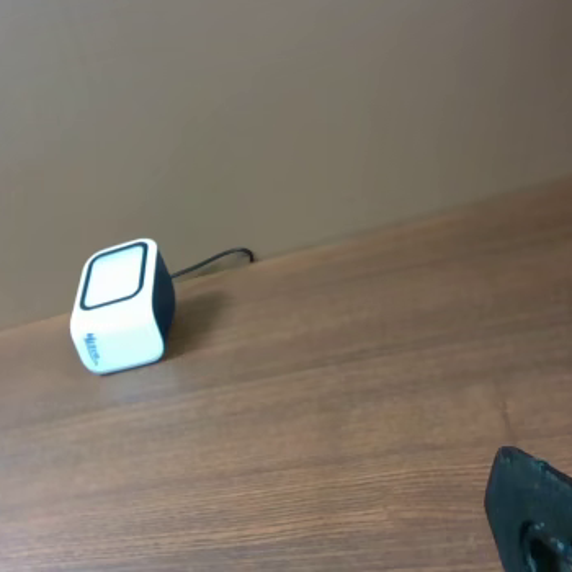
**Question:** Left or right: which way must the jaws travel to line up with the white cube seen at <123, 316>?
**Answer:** left

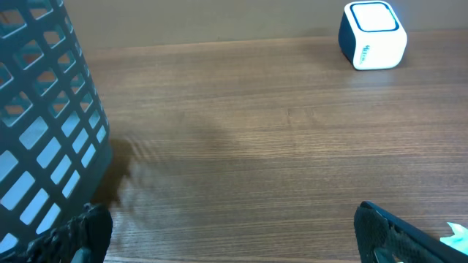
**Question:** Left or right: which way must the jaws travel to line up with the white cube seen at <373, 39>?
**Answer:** right

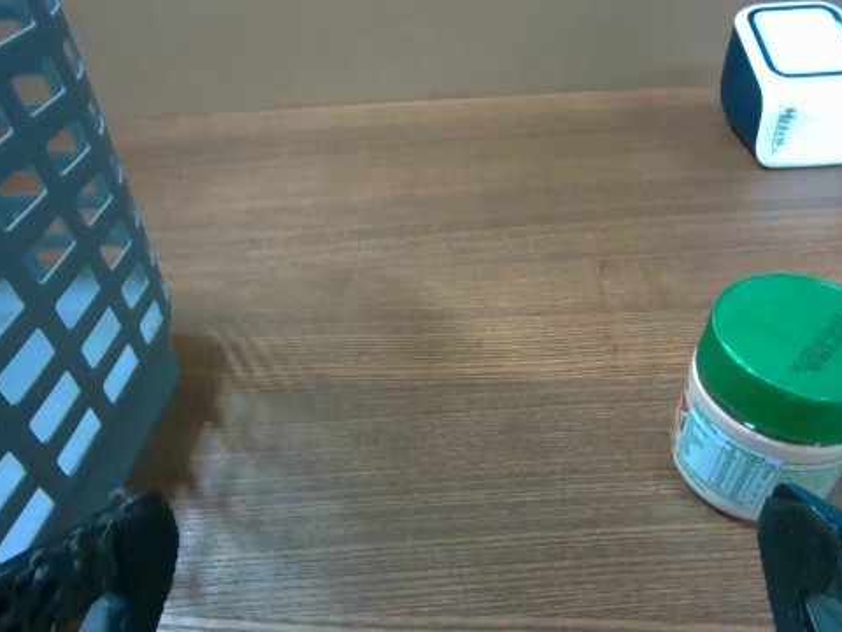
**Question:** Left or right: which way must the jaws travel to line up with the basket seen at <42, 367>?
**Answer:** left

